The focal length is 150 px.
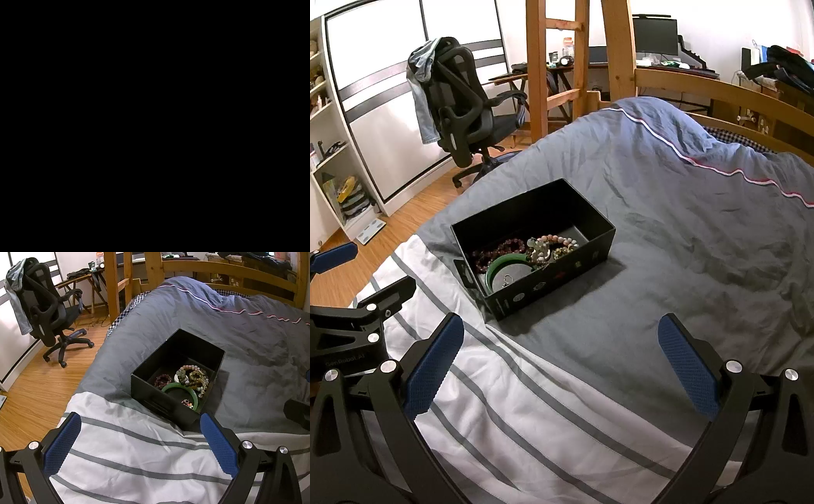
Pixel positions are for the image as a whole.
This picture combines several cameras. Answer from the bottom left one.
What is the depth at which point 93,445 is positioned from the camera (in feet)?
0.582

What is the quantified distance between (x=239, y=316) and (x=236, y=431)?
45.6cm

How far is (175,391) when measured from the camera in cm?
29.3

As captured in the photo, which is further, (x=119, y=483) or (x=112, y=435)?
(x=112, y=435)

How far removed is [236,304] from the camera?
0.534 metres

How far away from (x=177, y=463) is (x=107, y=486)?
10.4 centimetres

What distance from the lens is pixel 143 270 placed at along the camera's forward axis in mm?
1528

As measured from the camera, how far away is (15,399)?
100.2 cm

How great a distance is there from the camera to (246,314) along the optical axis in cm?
47.5

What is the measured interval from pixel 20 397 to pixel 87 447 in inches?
58.32

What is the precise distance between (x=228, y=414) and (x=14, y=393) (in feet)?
5.956

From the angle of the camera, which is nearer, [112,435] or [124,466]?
[124,466]

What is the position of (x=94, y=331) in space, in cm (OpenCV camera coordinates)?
(-75.1, -58.3, 168.7)

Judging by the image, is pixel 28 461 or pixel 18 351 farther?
pixel 18 351

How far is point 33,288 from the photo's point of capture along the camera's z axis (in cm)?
71.1

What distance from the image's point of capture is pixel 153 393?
0.220 m

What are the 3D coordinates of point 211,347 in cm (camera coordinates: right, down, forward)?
(12.4, -6.5, 30.6)

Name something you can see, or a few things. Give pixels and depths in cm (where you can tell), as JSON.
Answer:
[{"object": "green bangle", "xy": [181, 390]}, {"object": "bed", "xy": [252, 338], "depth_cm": 38.5}, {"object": "black box", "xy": [162, 403], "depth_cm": 22.3}]
